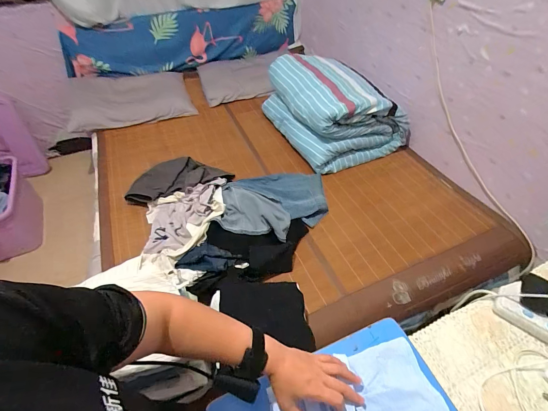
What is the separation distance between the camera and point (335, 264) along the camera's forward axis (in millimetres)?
1050

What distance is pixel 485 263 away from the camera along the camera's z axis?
3.493ft

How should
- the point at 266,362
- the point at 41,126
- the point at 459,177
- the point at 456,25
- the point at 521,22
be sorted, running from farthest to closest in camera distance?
the point at 41,126 > the point at 459,177 > the point at 456,25 > the point at 521,22 > the point at 266,362

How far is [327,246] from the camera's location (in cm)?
110.3

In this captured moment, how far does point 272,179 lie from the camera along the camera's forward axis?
4.338 feet

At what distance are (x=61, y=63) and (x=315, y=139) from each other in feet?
5.46

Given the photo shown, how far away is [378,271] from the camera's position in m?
1.03

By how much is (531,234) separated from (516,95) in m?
0.51

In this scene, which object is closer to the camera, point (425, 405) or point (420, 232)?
point (425, 405)

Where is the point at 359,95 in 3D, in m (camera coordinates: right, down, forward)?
(0.375, -0.484, 1.246)

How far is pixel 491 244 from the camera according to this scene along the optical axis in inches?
42.75

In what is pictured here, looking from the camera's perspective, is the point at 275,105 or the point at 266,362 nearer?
the point at 266,362

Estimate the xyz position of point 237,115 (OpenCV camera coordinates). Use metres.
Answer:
(-0.214, -0.534, 1.678)

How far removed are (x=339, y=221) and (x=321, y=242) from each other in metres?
0.14

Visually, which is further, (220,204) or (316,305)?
(220,204)

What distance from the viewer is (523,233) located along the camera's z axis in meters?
1.08

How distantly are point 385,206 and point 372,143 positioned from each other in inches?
14.00

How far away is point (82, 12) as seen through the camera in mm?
1592

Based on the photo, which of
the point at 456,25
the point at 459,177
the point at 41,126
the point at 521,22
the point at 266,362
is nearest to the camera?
the point at 266,362

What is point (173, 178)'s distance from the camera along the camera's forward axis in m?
1.28

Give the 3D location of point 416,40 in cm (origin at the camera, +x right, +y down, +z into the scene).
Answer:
(59.7, -69.0, 118.2)

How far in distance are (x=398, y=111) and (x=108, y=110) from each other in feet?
5.21

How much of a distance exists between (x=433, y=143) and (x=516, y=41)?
1.601 ft
